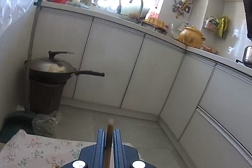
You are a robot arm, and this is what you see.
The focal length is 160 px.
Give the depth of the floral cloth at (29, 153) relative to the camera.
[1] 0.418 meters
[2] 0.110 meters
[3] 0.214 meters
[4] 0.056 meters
[1]
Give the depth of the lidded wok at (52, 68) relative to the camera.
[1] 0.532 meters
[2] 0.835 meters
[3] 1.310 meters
[2]
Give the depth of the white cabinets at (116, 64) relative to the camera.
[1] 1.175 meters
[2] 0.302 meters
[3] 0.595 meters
[1]
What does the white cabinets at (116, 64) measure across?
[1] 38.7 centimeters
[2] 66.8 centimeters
[1]
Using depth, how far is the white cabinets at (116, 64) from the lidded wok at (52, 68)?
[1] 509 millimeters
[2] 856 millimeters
[1]
